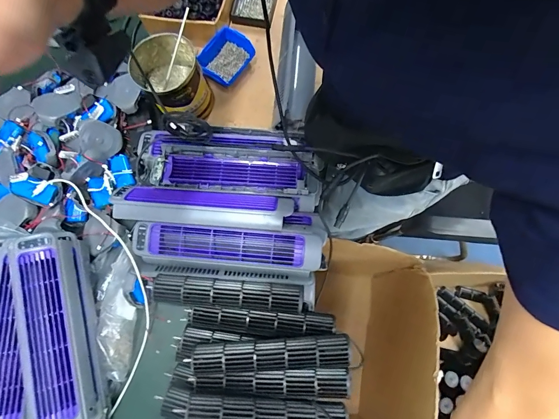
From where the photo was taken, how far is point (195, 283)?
19.02 inches

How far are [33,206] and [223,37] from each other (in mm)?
502

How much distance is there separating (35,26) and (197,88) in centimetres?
40.4

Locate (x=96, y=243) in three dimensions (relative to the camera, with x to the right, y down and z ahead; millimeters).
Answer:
(-334, 63, 580)

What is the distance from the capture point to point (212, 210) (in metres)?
0.516

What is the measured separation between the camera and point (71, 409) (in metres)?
0.449

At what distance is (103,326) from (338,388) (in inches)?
15.45

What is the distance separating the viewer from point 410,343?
0.799 m

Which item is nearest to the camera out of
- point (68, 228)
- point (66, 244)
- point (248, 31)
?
point (66, 244)

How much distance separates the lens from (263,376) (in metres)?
0.454

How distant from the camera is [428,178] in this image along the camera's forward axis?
0.452 m

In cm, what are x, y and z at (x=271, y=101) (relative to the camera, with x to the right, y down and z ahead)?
(-1.6, -22.3, 65.7)

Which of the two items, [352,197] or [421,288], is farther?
[421,288]

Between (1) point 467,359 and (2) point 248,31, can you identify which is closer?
(2) point 248,31

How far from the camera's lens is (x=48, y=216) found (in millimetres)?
576

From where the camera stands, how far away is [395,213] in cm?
58.3

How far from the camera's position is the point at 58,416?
442 mm

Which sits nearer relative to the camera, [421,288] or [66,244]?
[66,244]

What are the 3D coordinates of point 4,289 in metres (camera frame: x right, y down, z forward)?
(-0.424, 0.123, 0.490)

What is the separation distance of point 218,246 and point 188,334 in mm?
143

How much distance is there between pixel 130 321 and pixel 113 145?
0.337 metres

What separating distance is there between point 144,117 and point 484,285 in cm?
122.8

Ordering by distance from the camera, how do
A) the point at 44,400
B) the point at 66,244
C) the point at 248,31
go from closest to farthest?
the point at 44,400, the point at 66,244, the point at 248,31
